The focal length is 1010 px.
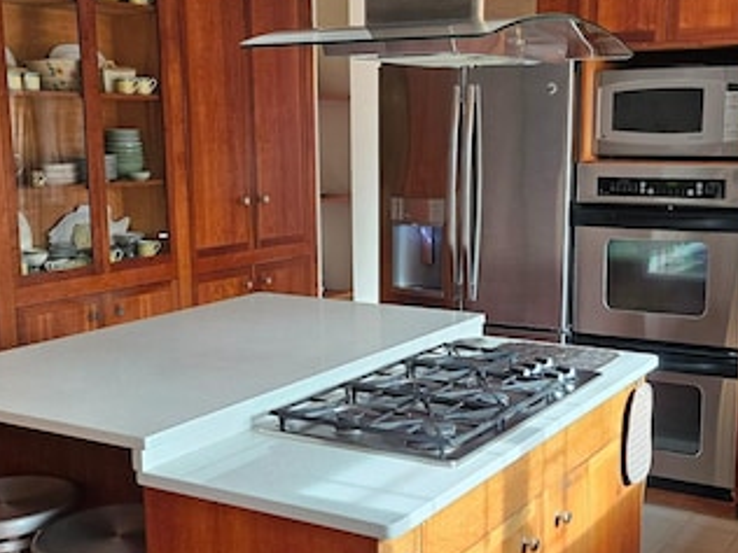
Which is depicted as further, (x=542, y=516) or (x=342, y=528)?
(x=542, y=516)

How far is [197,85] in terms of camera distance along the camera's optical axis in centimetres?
445

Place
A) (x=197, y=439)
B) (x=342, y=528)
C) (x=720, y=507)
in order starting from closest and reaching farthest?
(x=342, y=528)
(x=197, y=439)
(x=720, y=507)

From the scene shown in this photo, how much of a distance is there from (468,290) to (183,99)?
147 cm

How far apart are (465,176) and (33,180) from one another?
1.67m

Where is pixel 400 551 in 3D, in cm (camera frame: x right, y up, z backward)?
(6, -50, -183)

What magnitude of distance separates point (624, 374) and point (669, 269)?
47.7 inches

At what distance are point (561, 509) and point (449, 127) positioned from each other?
6.64 feet

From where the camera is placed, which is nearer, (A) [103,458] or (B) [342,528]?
(B) [342,528]

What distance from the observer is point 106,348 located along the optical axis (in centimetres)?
283

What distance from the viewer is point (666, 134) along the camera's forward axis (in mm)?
3788

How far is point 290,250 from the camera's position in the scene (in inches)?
199

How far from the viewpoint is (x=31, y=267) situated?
3890 millimetres

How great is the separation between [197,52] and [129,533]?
2.66 meters

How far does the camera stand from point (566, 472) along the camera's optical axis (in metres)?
2.48

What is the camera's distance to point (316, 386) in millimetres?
2483

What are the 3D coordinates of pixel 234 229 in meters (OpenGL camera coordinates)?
(-0.61, 0.21, -4.72)

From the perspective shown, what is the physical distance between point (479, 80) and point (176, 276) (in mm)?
1552

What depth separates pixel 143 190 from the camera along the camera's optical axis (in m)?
4.38

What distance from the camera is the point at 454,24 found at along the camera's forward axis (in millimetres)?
2381

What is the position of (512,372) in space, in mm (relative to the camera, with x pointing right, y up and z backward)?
(381, -253, -2658)

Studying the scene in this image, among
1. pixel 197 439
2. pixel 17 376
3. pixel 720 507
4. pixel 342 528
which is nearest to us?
pixel 342 528
